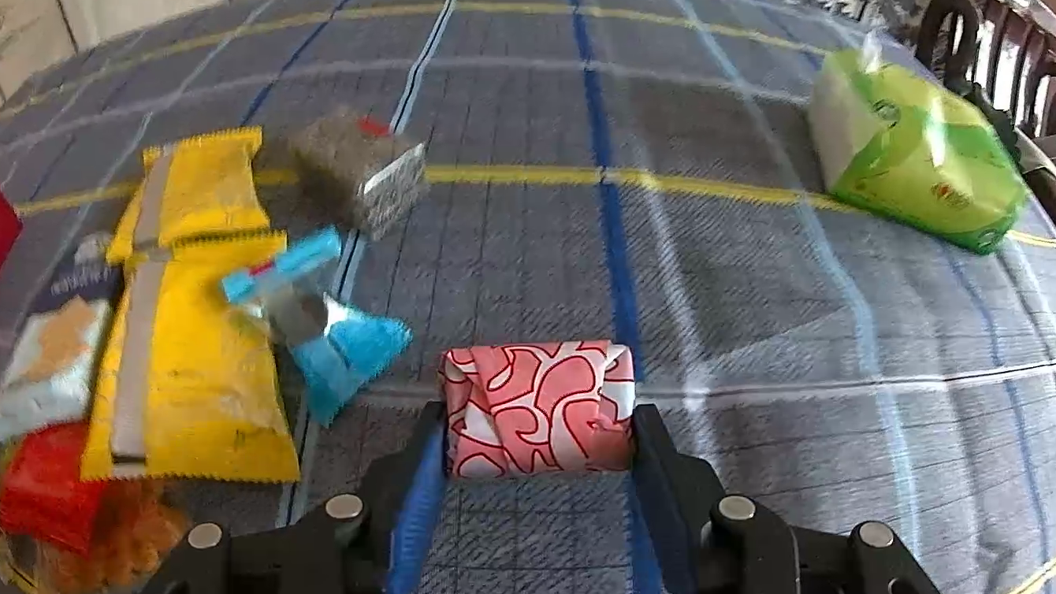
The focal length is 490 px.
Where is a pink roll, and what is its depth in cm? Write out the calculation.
Pixel: (528, 407)
Edge pixels: (447, 413), (633, 403)
Size in pixels = √((633 - 447)² + (413 - 403)²) = 186 px
Actual size ≈ 4.3 cm
Distance from the camera = focal length × actual size / size in pixels = 490 × 4.3 / 186 = 11.3 cm
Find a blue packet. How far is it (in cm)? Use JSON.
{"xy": [340, 347], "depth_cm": 14.1}
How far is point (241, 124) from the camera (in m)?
0.240
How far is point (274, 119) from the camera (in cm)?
24.1
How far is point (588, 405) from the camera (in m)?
0.108
